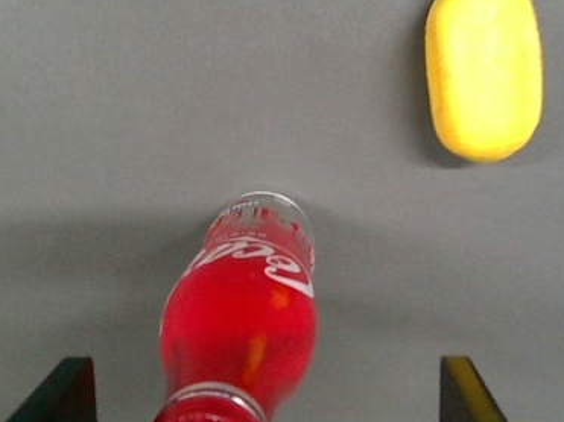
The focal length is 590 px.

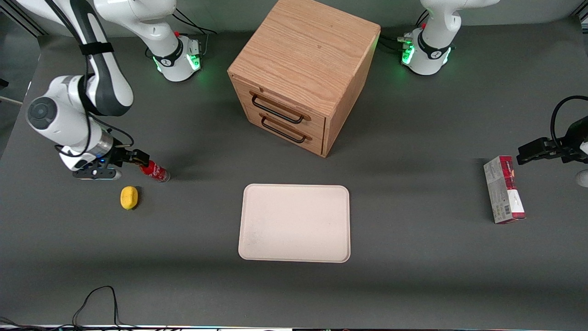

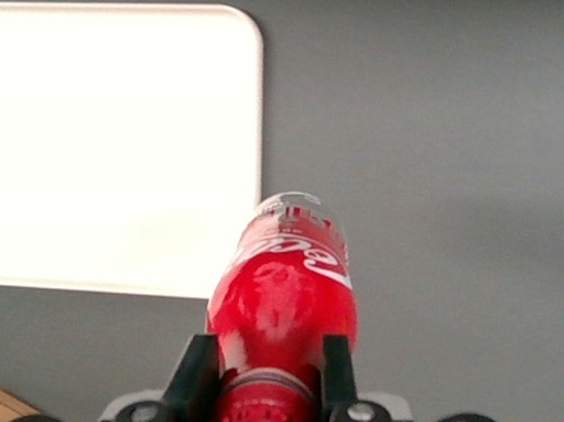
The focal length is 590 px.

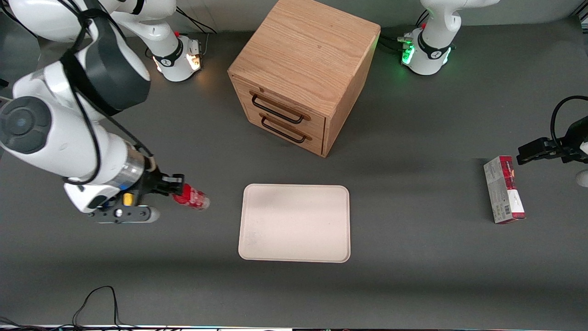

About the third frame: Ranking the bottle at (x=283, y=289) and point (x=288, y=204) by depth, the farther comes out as point (x=288, y=204).
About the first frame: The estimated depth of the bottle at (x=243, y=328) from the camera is 0.168 m.
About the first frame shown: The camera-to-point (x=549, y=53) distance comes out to 0.273 m.
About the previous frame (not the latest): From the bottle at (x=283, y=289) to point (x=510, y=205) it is 0.400 m.
